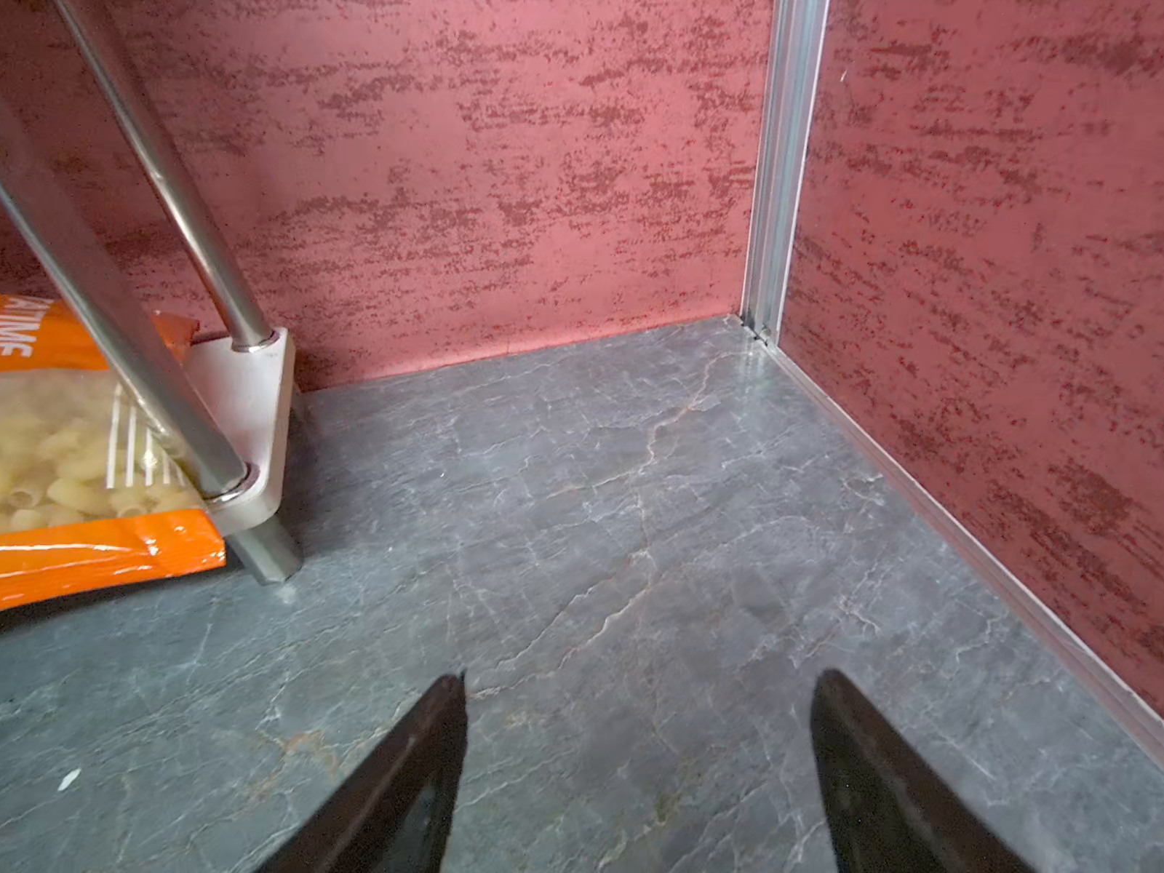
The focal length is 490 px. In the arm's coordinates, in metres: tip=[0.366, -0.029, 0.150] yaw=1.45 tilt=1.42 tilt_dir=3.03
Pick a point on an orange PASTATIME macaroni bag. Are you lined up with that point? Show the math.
Orange PASTATIME macaroni bag: at (69, 504)
Where the gripper would land, going straight down: below the image
Error right in the image ≈ -0.247 m
Error up in the image ≈ 0.112 m
Image right, in the arm's axes = (cos(yaw), sin(yaw)) = (cos(1.45), sin(1.45)) = (0.121, 0.993)
Image up, in the arm's axes = (-sin(yaw), cos(yaw)) = (-0.993, 0.121)
Move = error right * image right + error up * image up = -0.247 * (0.121, 0.993) + 0.112 * (-0.993, 0.121) = (-0.141, -0.232) m
Goal = tip + move = (0.366, -0.029) + (-0.141, -0.232) = (0.225, -0.261) m
Distance to move = sqrt((-0.141)^2 + (-0.232)^2) = 0.271 m
Lined up (within 0.02 m)? 0.271 >= 0.02, so no
